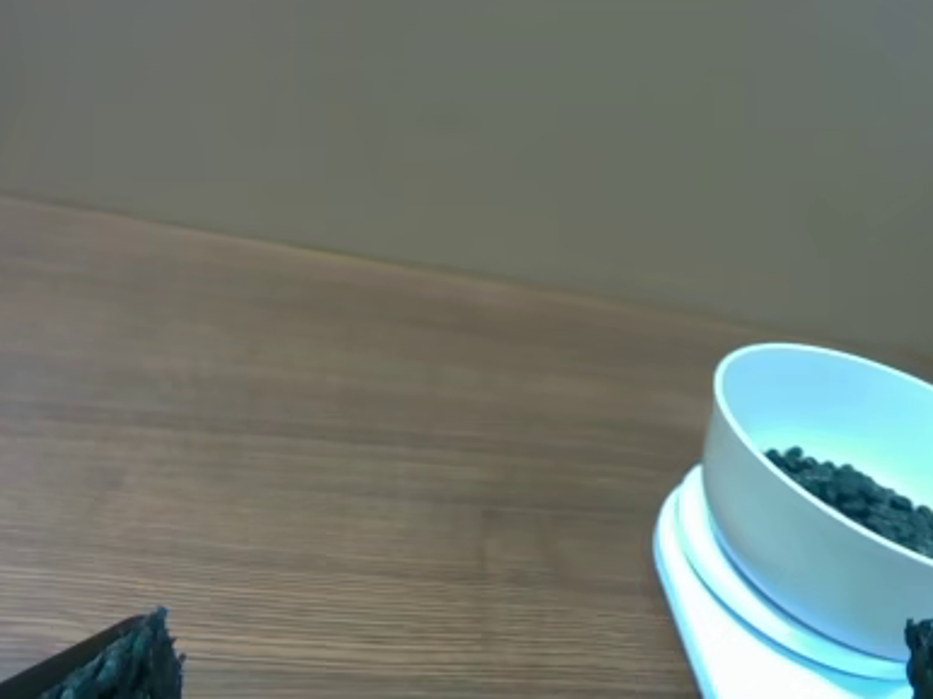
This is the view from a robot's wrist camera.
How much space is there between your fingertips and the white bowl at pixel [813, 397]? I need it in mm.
329mm.
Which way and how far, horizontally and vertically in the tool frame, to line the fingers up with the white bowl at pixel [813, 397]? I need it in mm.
Right: 127mm, down: 107mm.
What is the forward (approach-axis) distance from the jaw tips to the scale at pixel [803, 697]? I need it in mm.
146mm.
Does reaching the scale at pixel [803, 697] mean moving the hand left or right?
Right.
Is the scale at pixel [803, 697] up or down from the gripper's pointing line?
Down.
